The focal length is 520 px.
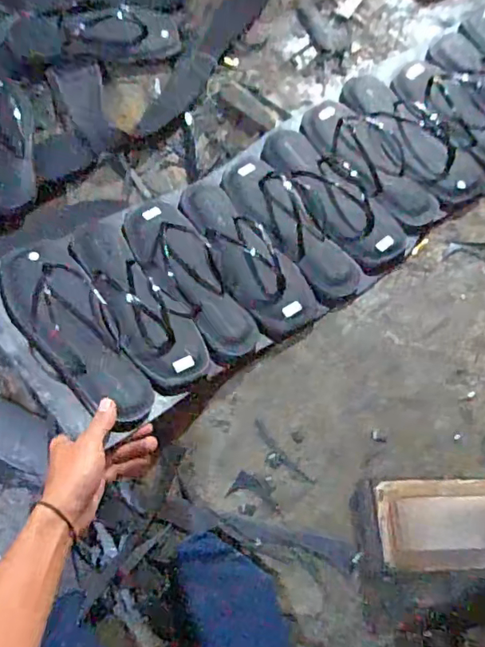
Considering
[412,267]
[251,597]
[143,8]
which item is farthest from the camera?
[143,8]

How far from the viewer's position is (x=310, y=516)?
1.936ft

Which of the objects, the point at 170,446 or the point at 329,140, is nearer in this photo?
the point at 170,446

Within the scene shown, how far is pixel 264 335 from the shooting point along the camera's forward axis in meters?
0.643

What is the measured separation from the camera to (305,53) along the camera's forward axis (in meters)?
0.886

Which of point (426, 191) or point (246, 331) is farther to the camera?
point (426, 191)

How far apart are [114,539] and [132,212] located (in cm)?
41.4

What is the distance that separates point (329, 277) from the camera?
0.697m

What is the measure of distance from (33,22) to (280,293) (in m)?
0.602

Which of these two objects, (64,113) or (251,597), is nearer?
(251,597)

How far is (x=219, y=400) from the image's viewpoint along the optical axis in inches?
24.52

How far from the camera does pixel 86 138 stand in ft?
2.489

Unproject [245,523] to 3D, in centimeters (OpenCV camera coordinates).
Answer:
(0.1, 22.6, 57.9)

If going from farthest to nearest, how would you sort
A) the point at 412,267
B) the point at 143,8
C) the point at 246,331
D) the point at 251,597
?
the point at 143,8 → the point at 412,267 → the point at 246,331 → the point at 251,597

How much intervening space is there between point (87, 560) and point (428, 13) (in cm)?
98.9

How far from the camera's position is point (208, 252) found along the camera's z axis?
2.224 feet

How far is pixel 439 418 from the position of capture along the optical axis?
25.81 inches

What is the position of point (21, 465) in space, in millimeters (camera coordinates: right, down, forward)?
(-256, 164, 569)

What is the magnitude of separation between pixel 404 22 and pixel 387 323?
0.558m

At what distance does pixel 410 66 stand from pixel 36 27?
598 millimetres

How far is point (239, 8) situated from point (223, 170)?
0.343 m

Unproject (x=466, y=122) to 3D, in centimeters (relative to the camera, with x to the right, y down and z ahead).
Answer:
(33.2, -30.0, 81.9)

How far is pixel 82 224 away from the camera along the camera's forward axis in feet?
2.195
